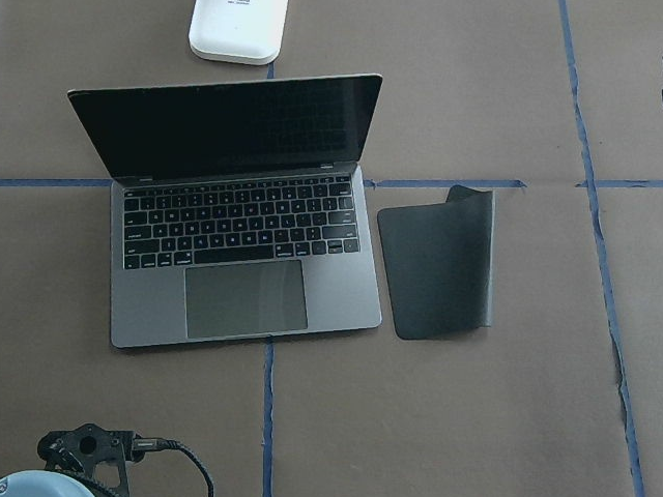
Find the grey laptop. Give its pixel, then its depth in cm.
(265, 185), 88.8 cm
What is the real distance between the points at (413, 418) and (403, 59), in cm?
47.8
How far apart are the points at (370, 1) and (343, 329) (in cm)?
46.9
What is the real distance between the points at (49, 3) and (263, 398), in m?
0.616
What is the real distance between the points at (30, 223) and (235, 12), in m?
0.385
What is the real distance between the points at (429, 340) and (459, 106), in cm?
31.9
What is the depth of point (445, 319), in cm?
82.8
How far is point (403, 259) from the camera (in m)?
0.860
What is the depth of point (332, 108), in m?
0.911
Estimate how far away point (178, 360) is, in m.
0.821
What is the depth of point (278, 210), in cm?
87.2
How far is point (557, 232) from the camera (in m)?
0.883
